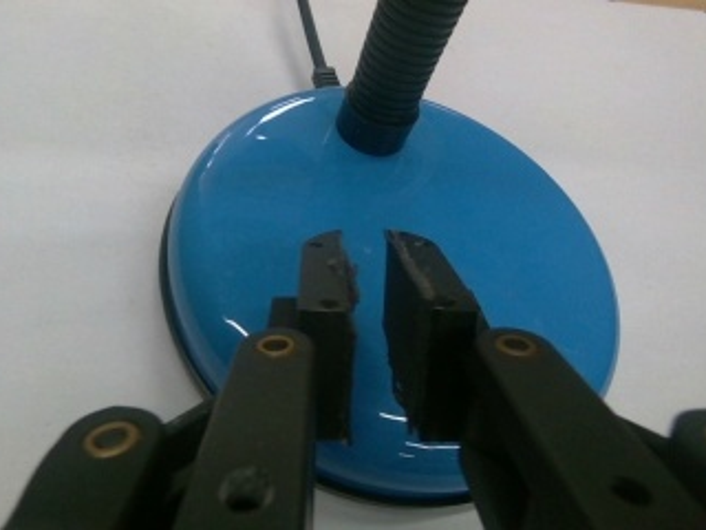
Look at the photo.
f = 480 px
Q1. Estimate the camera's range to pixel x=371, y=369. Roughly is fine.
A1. The depth is 0.10 meters.

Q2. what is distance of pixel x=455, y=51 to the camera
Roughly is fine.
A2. I'd estimate 0.25 meters.

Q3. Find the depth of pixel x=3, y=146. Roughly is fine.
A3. Pixel x=3, y=146 sits about 0.15 meters away.

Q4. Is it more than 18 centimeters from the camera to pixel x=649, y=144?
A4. yes

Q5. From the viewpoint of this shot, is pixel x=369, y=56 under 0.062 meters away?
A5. no

